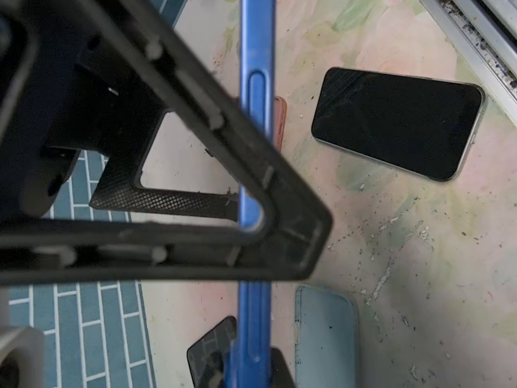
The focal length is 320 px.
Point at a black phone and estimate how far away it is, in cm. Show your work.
Location: (406, 120)
Endpoints: (320, 95), (472, 137)
Size in the image = sqrt((472 - 320)^2 + (137 - 95)^2) = 158 px
True size: about 14.7 cm
Distance from the camera = focal length * true size / size in the image = 320 * 14.7 / 158 = 29.8 cm
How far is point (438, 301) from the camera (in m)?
0.257
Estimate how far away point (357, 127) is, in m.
0.316
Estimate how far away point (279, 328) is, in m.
0.389
